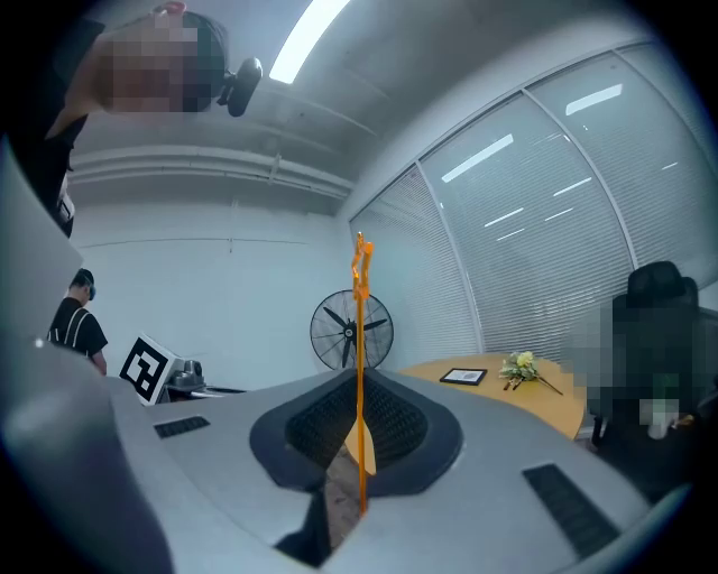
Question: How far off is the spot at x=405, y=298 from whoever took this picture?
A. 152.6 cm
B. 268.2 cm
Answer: A.

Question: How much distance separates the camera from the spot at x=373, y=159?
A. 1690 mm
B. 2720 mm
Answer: A.

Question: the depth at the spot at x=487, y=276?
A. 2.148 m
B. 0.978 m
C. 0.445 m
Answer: B.

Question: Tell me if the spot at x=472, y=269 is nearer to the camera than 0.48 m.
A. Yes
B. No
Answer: B.

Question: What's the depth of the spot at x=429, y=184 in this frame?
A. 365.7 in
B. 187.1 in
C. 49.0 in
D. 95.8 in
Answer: C.

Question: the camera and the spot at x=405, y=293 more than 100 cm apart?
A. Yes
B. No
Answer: A.

